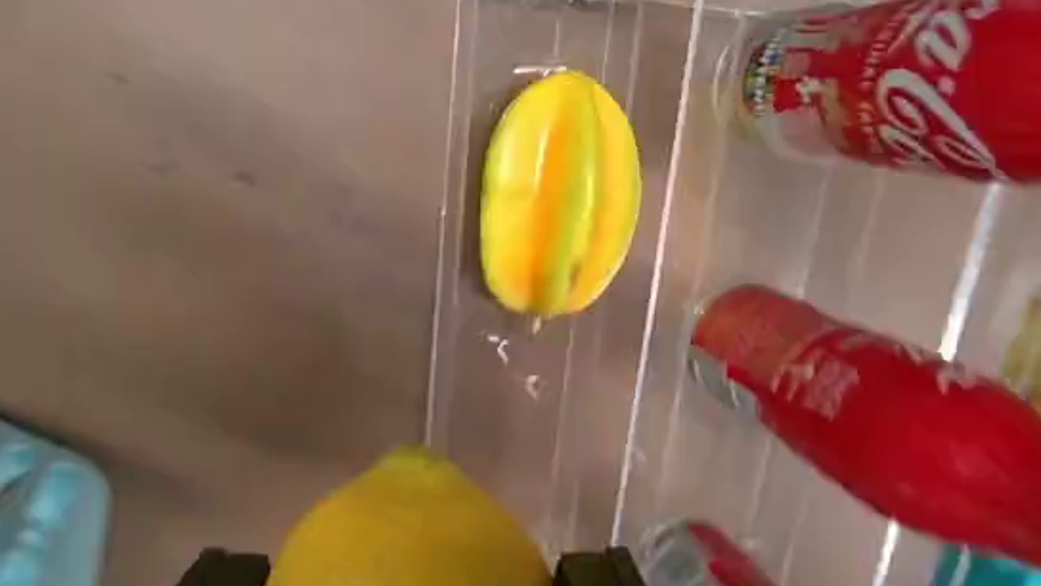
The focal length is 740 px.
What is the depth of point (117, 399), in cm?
33.8
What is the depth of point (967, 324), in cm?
24.9
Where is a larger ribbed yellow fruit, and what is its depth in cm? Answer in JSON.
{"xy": [559, 192], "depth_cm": 29.9}
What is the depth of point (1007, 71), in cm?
17.4
